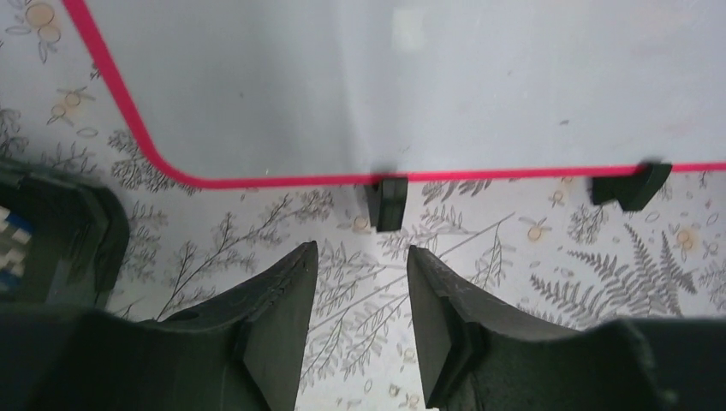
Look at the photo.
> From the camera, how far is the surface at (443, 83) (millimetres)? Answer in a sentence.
I'd say 154 millimetres.
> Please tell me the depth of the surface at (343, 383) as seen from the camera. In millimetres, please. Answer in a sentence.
I'd say 212 millimetres.
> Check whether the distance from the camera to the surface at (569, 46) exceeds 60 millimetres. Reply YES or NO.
YES.
